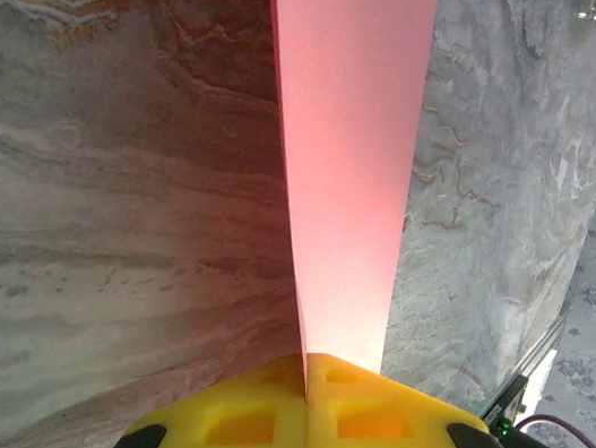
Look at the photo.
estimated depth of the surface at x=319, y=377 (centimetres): 7.9
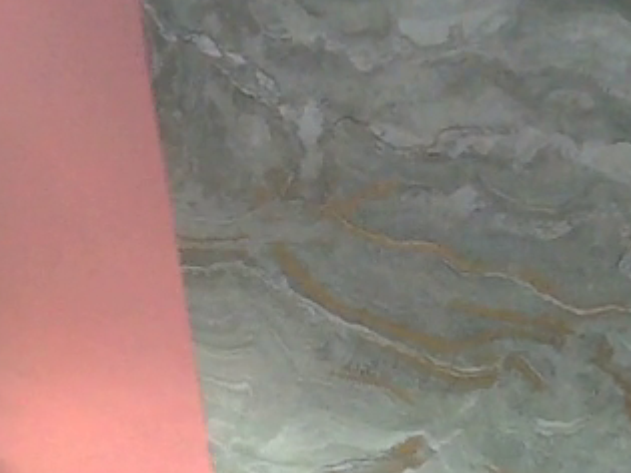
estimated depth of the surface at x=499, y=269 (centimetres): 15.0
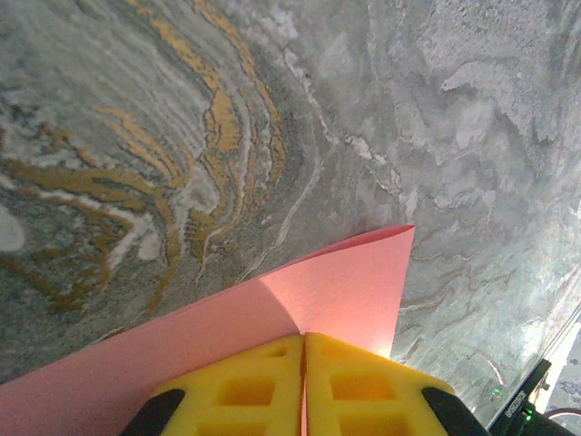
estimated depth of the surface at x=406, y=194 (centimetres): 10.2
